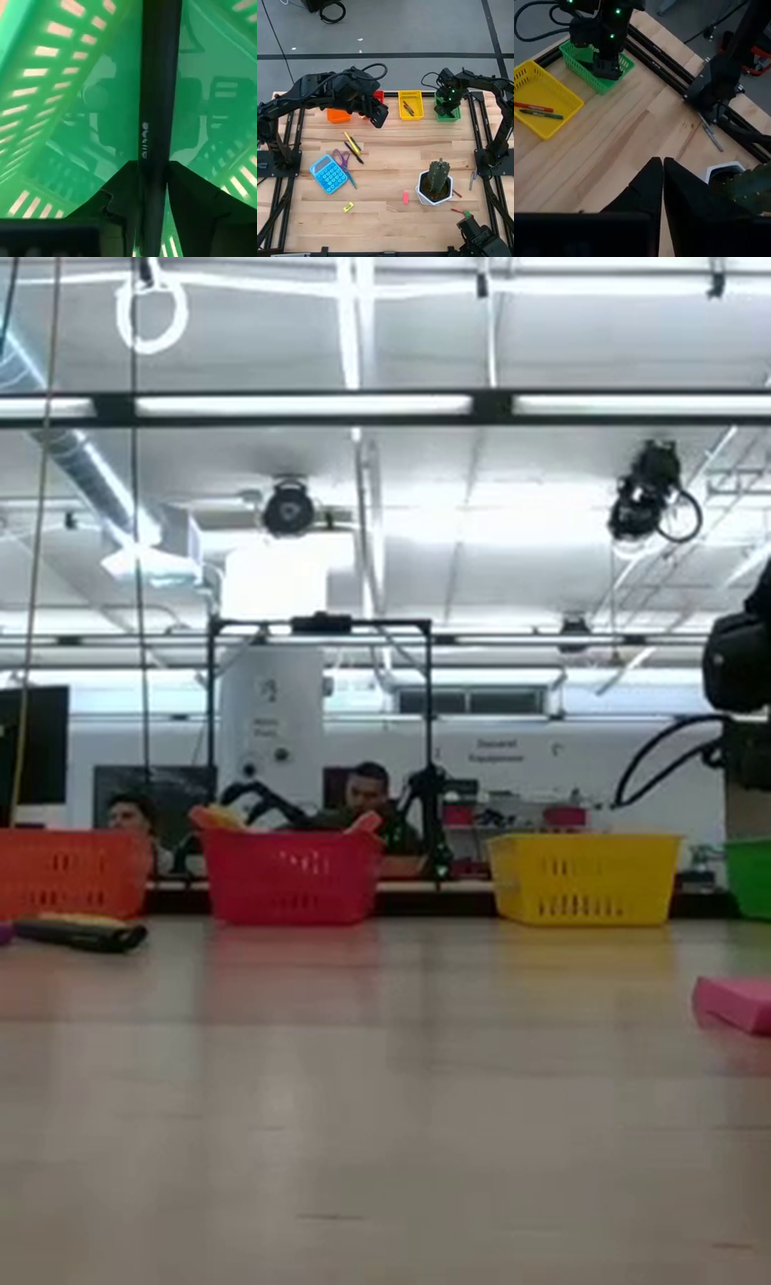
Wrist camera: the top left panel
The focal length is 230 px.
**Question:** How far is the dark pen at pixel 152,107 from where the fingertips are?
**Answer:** roughly 3.5 cm

